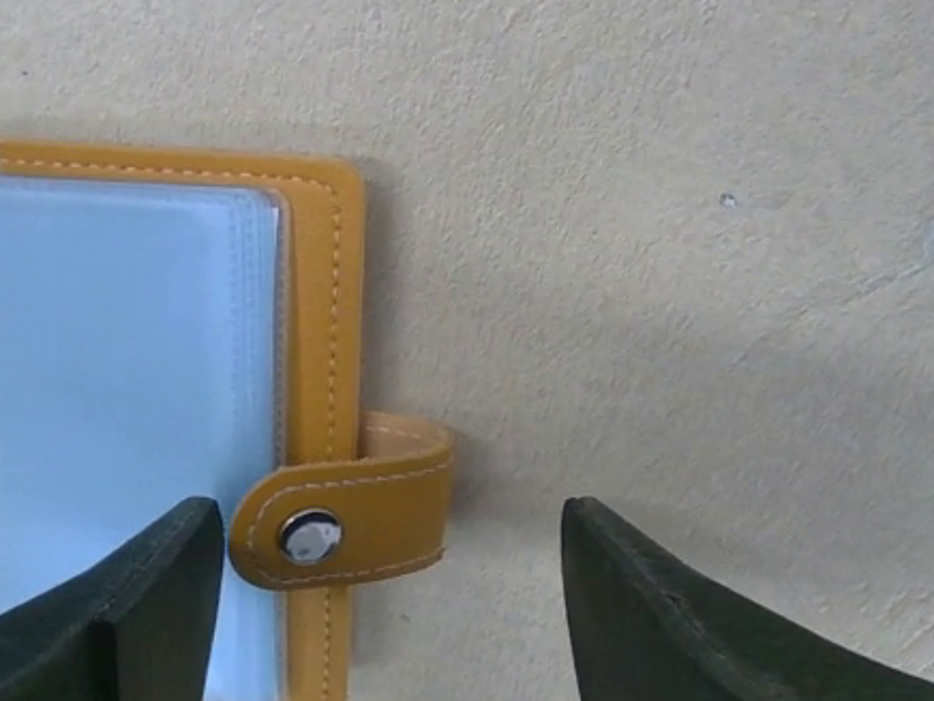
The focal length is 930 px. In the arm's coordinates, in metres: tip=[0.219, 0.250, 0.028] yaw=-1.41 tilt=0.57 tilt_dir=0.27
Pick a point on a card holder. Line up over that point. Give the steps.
Card holder: pixel (335, 494)
Going straight down, the gripper lands at: (390, 517)
Offset right in the picture ≈ -0.007 m
Offset up in the picture ≈ 0.008 m
Picture right, in the arm's axes = (cos(yaw), sin(yaw)) = (cos(-1.41), sin(-1.41)) = (0.160, -0.987)
Picture up, in the arm's axes = (-sin(yaw), cos(yaw)) = (0.987, 0.160)
Move = offset right × picture right + offset up × picture up = -0.007 × (0.160, -0.987) + 0.008 × (0.987, 0.160) = (0.007, 0.008) m
Goal = tip + move = (0.219, 0.250) + (0.007, 0.008) = (0.226, 0.258) m
Length of the move = √(0.007² + 0.008²) = 0.011 m
Already lined up (within 0.02 m)? 0.011 < 0.02, so yes
